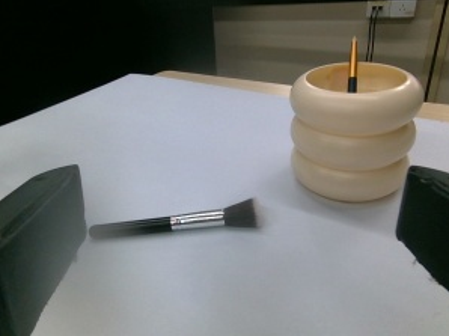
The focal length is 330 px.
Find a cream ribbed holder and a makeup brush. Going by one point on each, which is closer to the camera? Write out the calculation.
Cream ribbed holder: at (351, 128), depth ~ 24.4 cm
Makeup brush: at (235, 216), depth ~ 27.4 cm
Compare the depths: 24.4 < 27.4
Answer: cream ribbed holder
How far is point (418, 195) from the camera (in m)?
0.081
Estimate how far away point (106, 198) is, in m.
0.338
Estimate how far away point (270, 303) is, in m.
0.213
